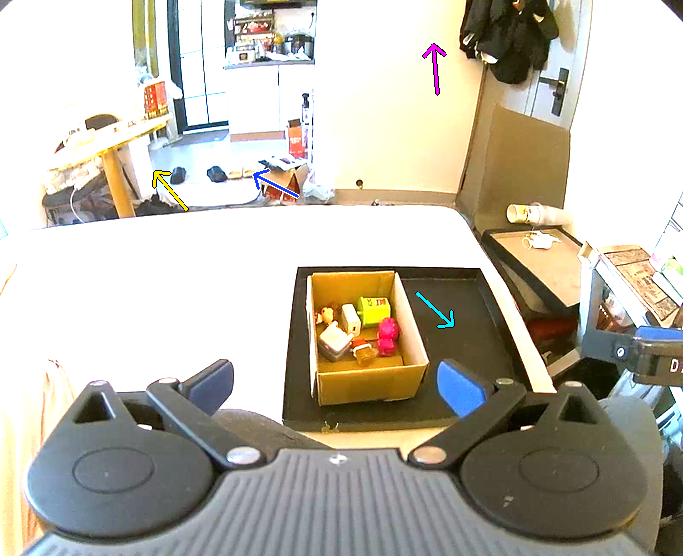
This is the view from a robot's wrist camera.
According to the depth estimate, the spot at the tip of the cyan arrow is fifty-eight centimetres from the camera.
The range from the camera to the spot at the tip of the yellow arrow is two hundred fourteen centimetres.
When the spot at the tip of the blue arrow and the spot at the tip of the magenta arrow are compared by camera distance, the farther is the spot at the tip of the blue arrow.
